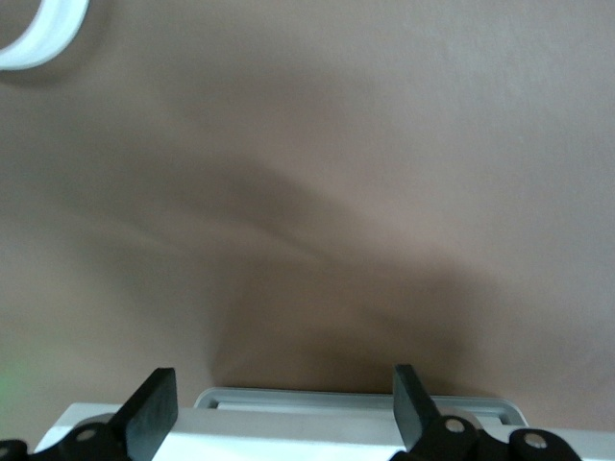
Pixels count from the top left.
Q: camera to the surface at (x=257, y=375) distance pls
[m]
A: Approx. 0.345 metres.
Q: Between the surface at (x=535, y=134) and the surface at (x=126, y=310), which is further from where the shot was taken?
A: The surface at (x=126, y=310).
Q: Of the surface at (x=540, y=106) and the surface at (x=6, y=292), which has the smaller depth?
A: The surface at (x=540, y=106).
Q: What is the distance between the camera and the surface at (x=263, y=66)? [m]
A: Approx. 0.224 metres.
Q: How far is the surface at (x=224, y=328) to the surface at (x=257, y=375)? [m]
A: Approx. 0.059 metres.
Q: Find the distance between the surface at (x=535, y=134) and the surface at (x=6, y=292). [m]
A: Approx. 0.439 metres.
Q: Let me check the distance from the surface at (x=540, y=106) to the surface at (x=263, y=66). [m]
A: Approx. 0.166 metres.
